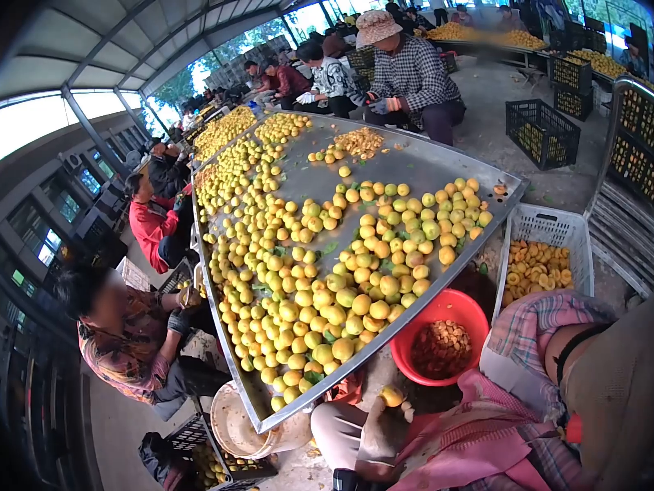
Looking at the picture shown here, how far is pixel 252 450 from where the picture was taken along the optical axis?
2.189ft

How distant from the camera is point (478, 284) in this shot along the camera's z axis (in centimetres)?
95.9

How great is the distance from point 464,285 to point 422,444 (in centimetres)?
81.2

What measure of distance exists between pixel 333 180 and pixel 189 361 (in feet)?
3.101

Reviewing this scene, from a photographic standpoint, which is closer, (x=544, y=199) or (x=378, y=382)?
(x=378, y=382)

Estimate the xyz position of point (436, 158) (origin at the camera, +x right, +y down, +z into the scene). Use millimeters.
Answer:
(418, -339, 859)

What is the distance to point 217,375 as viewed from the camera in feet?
2.644

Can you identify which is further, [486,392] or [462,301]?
[462,301]

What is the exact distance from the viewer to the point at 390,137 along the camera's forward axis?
3.540ft

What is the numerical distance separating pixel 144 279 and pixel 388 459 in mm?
1836

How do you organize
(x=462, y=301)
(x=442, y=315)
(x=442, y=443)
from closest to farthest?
(x=442, y=443) → (x=462, y=301) → (x=442, y=315)

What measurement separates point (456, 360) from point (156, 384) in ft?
3.467

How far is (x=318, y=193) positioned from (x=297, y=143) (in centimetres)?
61.5

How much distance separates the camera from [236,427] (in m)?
0.724

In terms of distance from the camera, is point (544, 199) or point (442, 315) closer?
point (442, 315)

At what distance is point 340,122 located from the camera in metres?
1.364

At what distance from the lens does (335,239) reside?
86.3 cm

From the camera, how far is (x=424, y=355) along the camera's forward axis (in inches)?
31.28

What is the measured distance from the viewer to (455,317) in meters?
0.811

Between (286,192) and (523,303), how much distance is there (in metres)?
1.070

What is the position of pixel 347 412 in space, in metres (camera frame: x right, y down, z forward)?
(0.044, 0.407, 0.512)

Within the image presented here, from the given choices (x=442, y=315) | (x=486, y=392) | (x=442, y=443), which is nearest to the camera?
(x=442, y=443)

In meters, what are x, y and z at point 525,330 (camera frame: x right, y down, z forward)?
(0.231, 0.100, 0.214)
